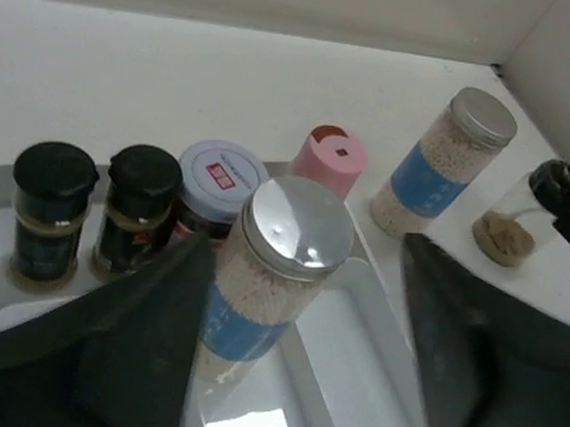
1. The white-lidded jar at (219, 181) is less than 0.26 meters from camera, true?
No.
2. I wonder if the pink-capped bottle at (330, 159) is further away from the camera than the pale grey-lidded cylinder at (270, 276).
Yes.
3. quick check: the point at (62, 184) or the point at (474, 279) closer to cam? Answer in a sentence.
Comparing how far the point at (62, 184) and the point at (474, 279) are from the camera, the nearer is the point at (474, 279).
